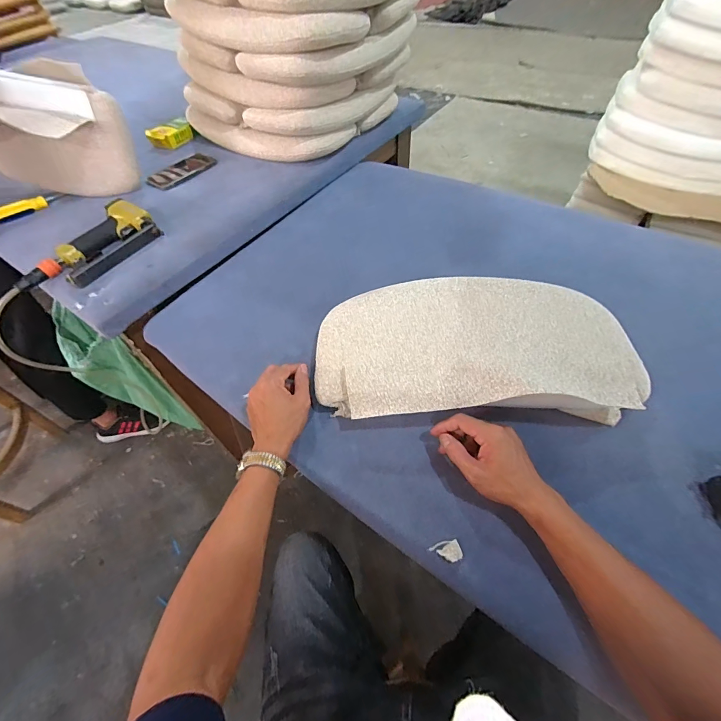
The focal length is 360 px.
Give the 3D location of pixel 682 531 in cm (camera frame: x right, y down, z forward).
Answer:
(35.3, 18.8, 40.0)

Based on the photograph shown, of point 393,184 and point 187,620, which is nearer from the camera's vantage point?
point 187,620

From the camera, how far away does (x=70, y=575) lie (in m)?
1.096

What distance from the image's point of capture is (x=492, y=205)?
783 mm

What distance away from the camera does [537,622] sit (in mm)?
373

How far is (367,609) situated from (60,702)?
0.821 metres

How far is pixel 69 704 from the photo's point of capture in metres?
0.941

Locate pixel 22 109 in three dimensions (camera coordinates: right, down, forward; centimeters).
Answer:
(-65.2, -48.3, 70.2)

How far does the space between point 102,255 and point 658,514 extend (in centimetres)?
93.6

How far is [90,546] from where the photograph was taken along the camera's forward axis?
1.144m

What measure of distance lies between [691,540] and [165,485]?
1.354 m

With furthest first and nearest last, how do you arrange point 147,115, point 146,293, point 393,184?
point 147,115
point 393,184
point 146,293

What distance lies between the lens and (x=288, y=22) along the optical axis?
668mm

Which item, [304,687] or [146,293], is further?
[146,293]

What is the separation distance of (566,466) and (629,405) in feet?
0.340

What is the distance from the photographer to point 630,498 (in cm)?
42.6

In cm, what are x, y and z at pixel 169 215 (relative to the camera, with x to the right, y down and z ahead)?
(-40.3, -30.7, 77.0)

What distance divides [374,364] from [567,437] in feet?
0.878

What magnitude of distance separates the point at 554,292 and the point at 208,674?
603mm

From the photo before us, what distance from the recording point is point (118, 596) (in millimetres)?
1067

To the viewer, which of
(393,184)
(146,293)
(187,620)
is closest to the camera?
(187,620)

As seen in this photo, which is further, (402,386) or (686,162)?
(686,162)

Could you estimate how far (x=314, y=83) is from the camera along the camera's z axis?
746mm
